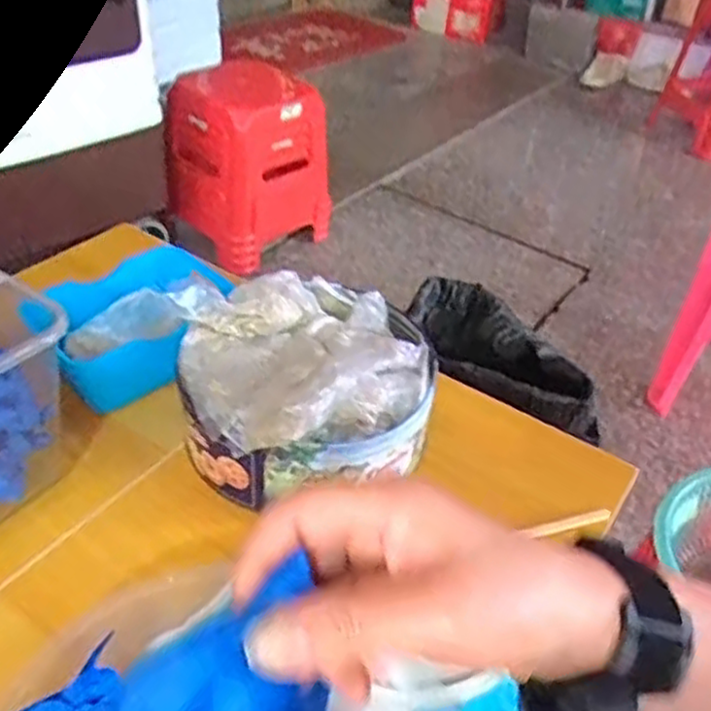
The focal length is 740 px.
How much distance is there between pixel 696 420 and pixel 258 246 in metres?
0.868

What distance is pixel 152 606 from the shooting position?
42.5 cm

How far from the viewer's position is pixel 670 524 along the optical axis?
744 millimetres

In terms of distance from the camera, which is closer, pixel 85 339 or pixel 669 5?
pixel 85 339

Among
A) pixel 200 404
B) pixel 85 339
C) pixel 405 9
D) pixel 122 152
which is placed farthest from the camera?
pixel 405 9

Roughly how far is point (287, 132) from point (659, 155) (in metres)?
1.121

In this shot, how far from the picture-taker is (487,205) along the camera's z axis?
1.755 m

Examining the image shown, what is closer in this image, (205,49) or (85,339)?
(85,339)

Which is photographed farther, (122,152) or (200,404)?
(122,152)

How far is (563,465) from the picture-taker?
22.10 inches

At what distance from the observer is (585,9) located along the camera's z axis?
216.2 centimetres

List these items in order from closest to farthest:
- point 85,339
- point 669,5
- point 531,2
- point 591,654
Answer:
point 591,654, point 85,339, point 669,5, point 531,2

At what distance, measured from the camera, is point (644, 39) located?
225.8 centimetres

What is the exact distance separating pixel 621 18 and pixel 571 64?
0.605ft

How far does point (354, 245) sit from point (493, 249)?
30.5 centimetres

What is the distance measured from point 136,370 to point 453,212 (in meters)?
1.301

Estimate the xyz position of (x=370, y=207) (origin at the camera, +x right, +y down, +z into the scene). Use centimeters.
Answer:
(3.6, -35.2, 174.7)

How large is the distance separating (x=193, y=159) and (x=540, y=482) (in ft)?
3.569

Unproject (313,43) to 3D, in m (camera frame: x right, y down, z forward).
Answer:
(-0.130, -0.959, 2.258)

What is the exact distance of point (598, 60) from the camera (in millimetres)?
2199

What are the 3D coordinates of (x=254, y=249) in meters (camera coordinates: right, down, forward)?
(-0.200, -0.212, 1.464)

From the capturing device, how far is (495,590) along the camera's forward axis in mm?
258

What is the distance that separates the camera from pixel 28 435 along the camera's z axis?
1.548 ft
